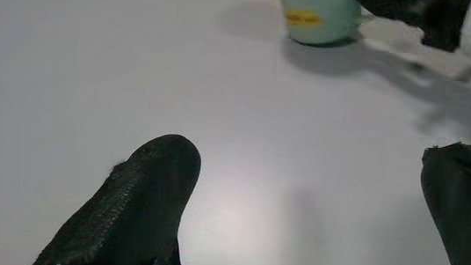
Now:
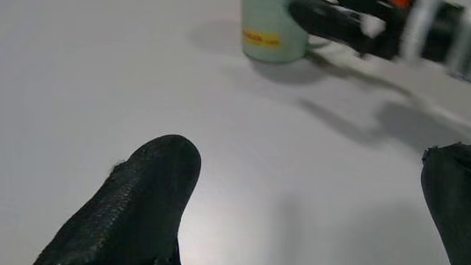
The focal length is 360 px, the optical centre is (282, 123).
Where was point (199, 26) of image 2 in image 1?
[248, 3]
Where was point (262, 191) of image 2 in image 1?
[307, 164]
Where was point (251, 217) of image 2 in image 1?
[296, 189]
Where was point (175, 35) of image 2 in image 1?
[223, 11]
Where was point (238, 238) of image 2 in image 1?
[282, 208]
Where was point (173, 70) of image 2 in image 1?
[221, 45]
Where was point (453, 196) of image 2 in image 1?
on the gripper
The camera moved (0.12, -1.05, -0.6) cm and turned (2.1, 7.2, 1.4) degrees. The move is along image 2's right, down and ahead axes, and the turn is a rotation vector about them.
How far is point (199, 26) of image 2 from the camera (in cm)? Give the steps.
Match in image 1: (248, 3)
Lens distortion: small
Without the rotation = (248, 3) rotated by (-2.1, -7.2, -1.4) degrees = (199, 17)
Shift in y = 17 - 26 = -9 px, too small to triangulate
Depth: about 42.2 cm
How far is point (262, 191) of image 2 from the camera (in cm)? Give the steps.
Match in image 1: (307, 164)
Lens distortion: small
Without the rotation = (307, 164) rotated by (-2.1, -7.2, -1.4) degrees = (263, 177)
Shift in y = 177 - 191 = -14 px
Pixels from centre = 177 - 123 = 54 px
Depth = (focal length * move down - pixels from centre * move ahead) / shift = (360 * (-1.05) - 54 * (-0.6)) / (-14) = (-378 - (-32.4)) / (-14) = -345.6 / (-14) = 24.7 cm
